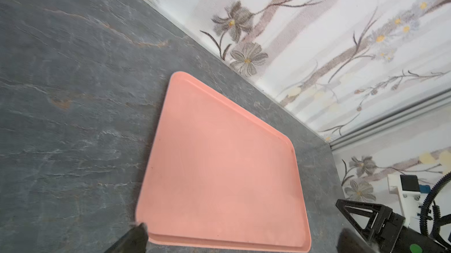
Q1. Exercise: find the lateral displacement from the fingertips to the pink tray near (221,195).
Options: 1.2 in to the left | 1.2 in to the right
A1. 1.2 in to the left

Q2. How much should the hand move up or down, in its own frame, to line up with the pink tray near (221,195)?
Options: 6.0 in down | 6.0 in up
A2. 6.0 in down

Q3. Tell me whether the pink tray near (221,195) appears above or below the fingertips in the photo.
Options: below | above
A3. above

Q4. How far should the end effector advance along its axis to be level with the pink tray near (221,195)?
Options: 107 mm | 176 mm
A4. 176 mm

